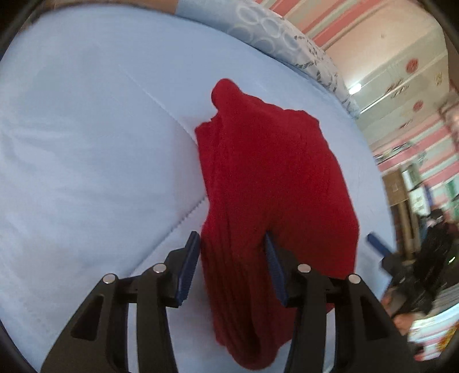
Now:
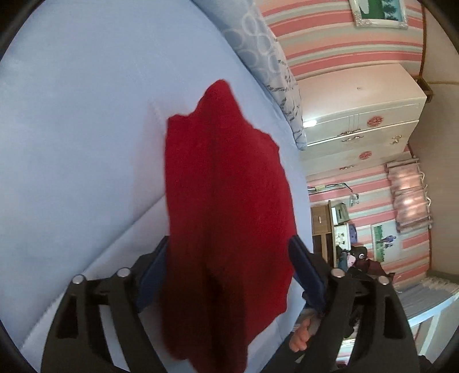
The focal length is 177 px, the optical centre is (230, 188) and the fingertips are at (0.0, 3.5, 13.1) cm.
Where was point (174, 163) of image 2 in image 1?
[209, 166]
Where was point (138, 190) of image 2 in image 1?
[179, 197]
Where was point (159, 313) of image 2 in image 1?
[208, 302]
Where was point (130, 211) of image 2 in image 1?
[174, 216]
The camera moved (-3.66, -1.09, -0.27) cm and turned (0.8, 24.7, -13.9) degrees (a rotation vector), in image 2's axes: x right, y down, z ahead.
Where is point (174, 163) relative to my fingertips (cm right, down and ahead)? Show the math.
Match in image 1: (209, 166)
Lens distortion: small
Without the rotation = (209, 166) rotated by (-0.8, -24.7, 13.9) degrees = (130, 150)
Parallax in x = 130 − 174 = -44 px
Pixels from centre = 130 − 230 = -100 px
Depth = (focal length × move right − pixels from centre × move ahead) ÷ parallax = (177 × (-3.66) − (-100) × (-0.27)) ÷ (-44) = (-647.82 − 27) ÷ (-44) = -674.82 ÷ (-44) = 15.3 cm
Right of the camera ≈ -5.0 cm
Down from the camera ≈ -2.2 cm
From the fingertips = (right, down, depth) − fingertips = (-5.0, -2.2, 15.3) − (0.0, 3.5, 13.1) = (-5.0, -5.7, 2.2) cm
Is that point where the fingertips would close? no
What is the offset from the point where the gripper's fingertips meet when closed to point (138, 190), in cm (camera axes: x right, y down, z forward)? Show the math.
Match in image 1: (179, 197)
Lens distortion: too large to triangulate
Depth by eye ≈ 12.8 cm
Right of the camera ≈ -7.3 cm
Down from the camera ≈ 0.2 cm
From the fingertips = (right, down, depth) − fingertips = (-7.3, 0.2, 12.8) − (0.0, 3.5, 13.1) = (-7.3, -3.3, -0.3) cm
Is that point where the fingertips would close? no
